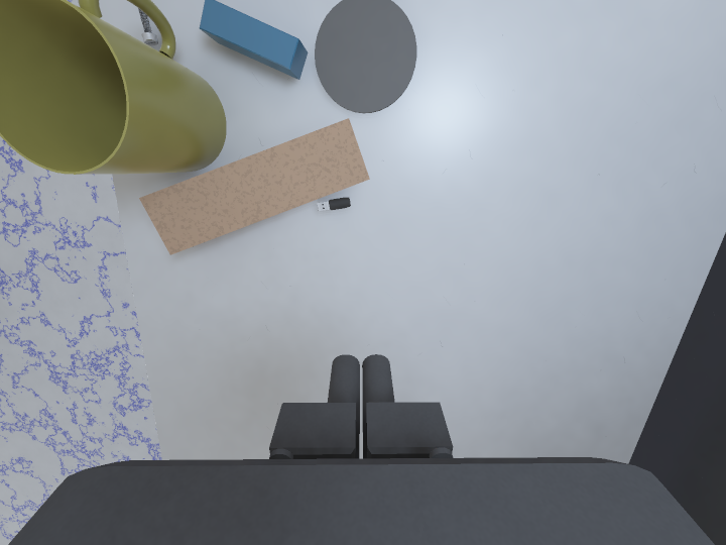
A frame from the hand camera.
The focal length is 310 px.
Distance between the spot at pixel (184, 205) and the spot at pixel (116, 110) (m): 0.099
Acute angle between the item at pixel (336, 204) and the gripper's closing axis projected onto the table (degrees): 9
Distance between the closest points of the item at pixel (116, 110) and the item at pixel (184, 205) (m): 0.008
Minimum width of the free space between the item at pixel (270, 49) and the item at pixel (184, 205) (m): 0.045
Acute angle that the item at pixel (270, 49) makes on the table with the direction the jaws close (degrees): 23
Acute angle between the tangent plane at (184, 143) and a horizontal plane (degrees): 89
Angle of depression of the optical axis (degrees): 72
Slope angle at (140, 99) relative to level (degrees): 90
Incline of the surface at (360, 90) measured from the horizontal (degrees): 0
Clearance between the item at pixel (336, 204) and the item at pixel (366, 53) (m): 0.076
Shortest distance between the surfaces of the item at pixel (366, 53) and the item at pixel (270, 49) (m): 0.007
